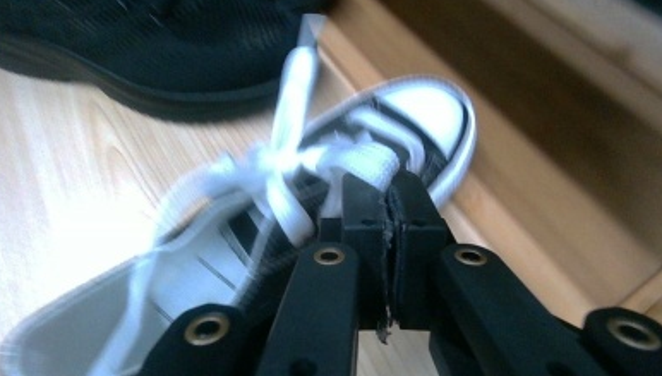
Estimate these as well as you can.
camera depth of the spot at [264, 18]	25 cm
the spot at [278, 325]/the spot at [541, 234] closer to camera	The spot at [278, 325]
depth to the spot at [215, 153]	26 cm
